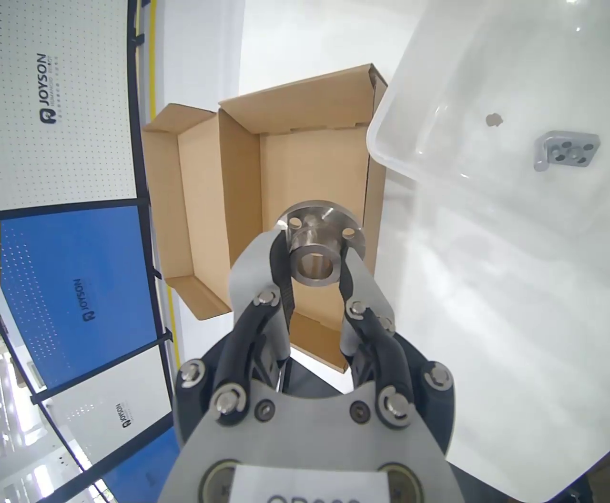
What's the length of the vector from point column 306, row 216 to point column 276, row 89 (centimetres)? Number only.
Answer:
16.3
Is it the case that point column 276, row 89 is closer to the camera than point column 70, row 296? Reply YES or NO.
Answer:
YES
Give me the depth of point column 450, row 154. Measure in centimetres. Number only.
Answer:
21.4
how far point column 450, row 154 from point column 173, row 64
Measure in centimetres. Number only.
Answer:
175.5
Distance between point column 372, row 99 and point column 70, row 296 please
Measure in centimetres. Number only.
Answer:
220.9
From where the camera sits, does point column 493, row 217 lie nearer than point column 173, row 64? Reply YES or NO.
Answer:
YES
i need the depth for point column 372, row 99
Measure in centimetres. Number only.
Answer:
20.4
